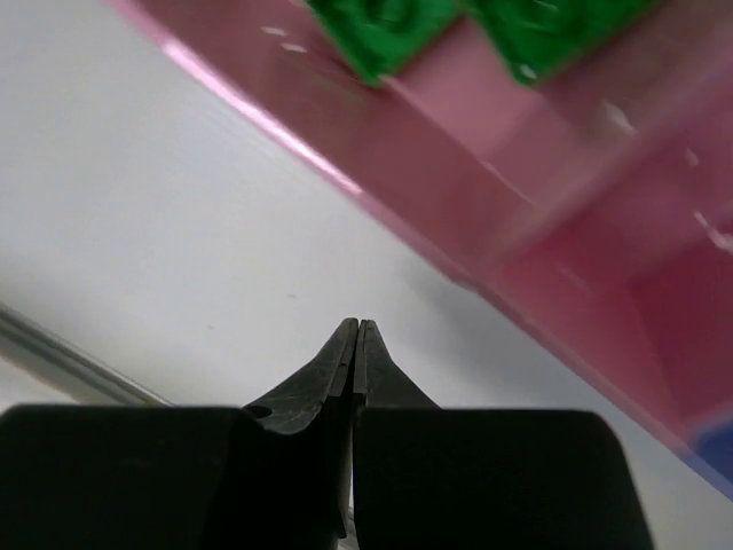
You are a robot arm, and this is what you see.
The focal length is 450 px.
* **Euclidean the spot at pixel column 435, row 376–the spot at pixel column 187, row 174 (inches):** 6
* **closer to camera (the spot at pixel column 331, row 374 vs the spot at pixel column 308, row 226):** spot at pixel column 331, row 374
* **depth at the spot at pixel column 353, row 328 (inches):** 5
* **the spot at pixel column 127, row 323 distance from viewpoint (inches):** 10
* **the spot at pixel column 187, row 174 z-depth (inches):** 8
* **lens-to-spot at pixel column 435, row 376 distance (inches):** 9
* **the spot at pixel column 353, row 328 to the spot at pixel column 483, row 446 straight line (inches):** 4
